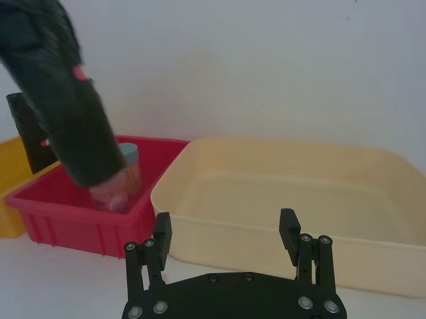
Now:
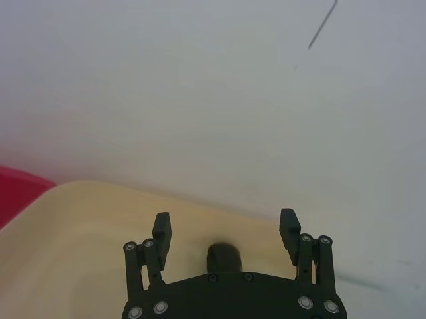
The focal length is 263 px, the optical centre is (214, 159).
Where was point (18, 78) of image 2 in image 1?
[164, 90]
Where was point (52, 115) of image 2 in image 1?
[184, 110]
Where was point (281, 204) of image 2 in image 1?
[361, 140]
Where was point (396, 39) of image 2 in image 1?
out of view
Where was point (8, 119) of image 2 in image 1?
[156, 121]
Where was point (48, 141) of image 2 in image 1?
[181, 131]
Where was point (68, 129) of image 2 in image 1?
[195, 118]
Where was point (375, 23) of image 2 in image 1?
out of view
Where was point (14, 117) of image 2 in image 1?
[160, 119]
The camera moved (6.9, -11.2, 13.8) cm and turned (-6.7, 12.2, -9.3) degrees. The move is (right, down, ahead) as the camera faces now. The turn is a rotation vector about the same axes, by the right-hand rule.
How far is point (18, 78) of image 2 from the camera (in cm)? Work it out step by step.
Match in image 1: (164, 90)
Lens distortion: small
Corrected for the turn = (164, 90) rotated by (6.7, -12.2, 9.3) degrees = (115, 37)
Shift in x = 115 - 18 = 97 px
Pixels from centre = 115 - 214 = -99 px
Depth = (focal length · move right - pixels from centre · move ahead) / shift = (263 · 6.9 - (-99) · 13.8) / 97 = (1814.7 - (-1366.2)) / 97 = 3180.9 / 97 = 32.8 cm
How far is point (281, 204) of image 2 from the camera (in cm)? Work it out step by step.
Match in image 1: (361, 140)
Lens distortion: small
Corrected for the turn = (361, 140) rotated by (6.7, -12.2, 9.3) degrees = (299, 130)
Shift in y = 130 - 204 = -74 px
Pixels from centre = 130 - 159 = -29 px
Depth = (focal length · move down - pixels from centre · move ahead) / shift = (263 · (-11.2) - (-29) · 13.8) / (-74) = (-2945.6 - (-400.2)) / (-74) = -2545.4 / (-74) = 34.4 cm
